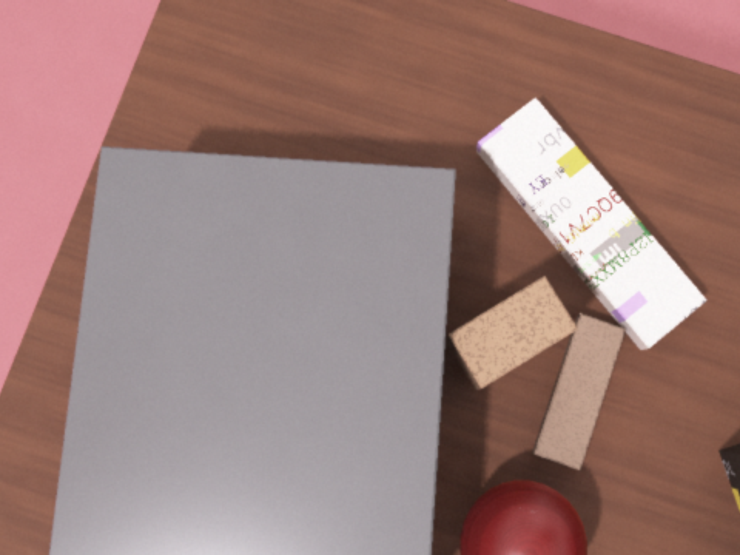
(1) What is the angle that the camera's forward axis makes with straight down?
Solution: 10 degrees
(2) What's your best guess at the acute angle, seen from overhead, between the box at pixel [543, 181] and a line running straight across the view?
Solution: 52 degrees
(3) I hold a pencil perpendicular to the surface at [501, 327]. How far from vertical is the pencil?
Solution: 0 degrees
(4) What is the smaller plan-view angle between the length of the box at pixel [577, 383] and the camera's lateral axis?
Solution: 70 degrees
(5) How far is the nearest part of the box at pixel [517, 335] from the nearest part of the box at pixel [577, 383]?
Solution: 5 millimetres
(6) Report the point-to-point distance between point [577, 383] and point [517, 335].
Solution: 57 millimetres
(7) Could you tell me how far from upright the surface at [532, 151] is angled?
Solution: 90 degrees
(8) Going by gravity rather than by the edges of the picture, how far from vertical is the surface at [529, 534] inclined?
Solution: 70 degrees
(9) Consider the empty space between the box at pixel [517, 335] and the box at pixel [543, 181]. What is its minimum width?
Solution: 23 millimetres
